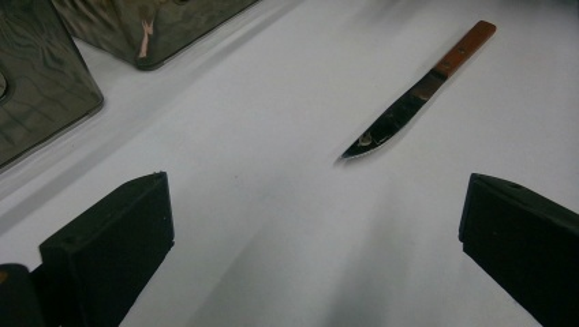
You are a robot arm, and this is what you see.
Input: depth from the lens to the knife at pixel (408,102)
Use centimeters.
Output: 19.0 centimeters
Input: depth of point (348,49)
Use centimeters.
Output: 22.8 centimeters
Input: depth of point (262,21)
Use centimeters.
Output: 24.5 centimeters
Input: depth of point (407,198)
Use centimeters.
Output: 15.2 centimeters
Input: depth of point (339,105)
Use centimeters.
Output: 19.0 centimeters
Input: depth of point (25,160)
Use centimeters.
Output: 15.1 centimeters
